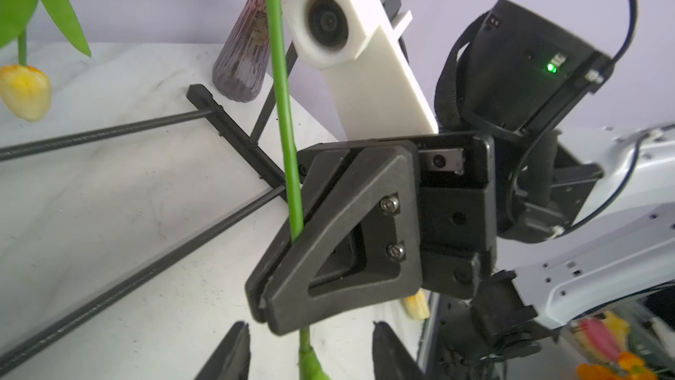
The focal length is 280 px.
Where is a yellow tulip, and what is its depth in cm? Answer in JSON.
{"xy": [22, 82], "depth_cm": 28.0}
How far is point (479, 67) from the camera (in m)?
0.166
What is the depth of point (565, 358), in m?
0.590
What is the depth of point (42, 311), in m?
0.236
